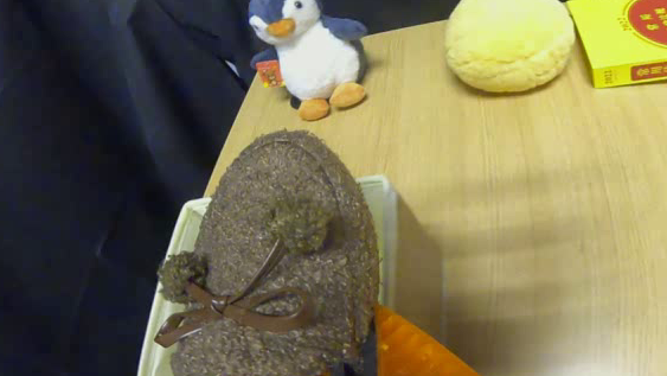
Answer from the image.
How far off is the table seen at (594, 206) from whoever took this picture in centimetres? About 32.9 centimeters.
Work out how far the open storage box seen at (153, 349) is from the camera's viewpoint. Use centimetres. About 27.1 centimeters.
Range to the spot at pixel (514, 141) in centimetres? About 41.4 centimeters.
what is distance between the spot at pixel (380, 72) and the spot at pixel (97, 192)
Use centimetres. About 66.8 centimeters.
